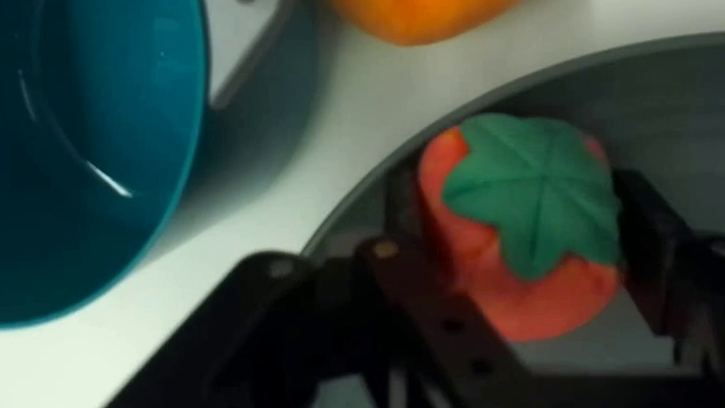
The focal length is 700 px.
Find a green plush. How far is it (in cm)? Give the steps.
Position in the image: (531, 183)
Endpoints: (442, 198), (614, 195)
Size in pixels = sqrt((614 - 442)^2 + (198 - 195)^2) = 172 px
Real size ≈ 3.6 cm
Distance from the camera = focal length * real size / size in pixels = 700 * 3.6 / 172 = 14.7 cm
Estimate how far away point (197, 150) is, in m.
0.13
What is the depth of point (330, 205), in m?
0.21
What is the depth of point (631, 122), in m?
0.17
